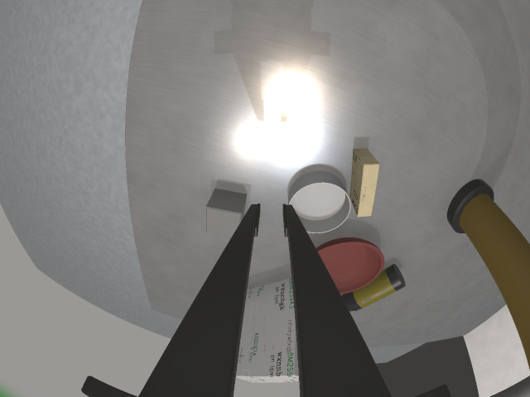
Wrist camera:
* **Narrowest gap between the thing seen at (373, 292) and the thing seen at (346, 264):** 1.8 centimeters
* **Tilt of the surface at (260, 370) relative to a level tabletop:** 90 deg
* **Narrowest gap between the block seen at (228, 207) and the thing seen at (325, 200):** 4.8 centimeters
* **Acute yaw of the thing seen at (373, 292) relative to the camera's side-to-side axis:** 49 deg
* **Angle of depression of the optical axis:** 55 deg
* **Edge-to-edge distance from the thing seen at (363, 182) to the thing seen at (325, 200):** 0.5 centimeters
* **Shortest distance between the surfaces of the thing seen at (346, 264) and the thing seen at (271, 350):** 2.1 centimeters
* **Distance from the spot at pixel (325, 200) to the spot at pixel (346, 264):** 12.5 centimeters
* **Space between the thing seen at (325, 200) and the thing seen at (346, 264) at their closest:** 1.9 centimeters
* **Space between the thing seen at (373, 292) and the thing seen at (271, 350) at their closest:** 4.3 centimeters
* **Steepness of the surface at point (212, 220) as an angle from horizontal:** 0 deg
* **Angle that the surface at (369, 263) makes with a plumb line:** 44 deg
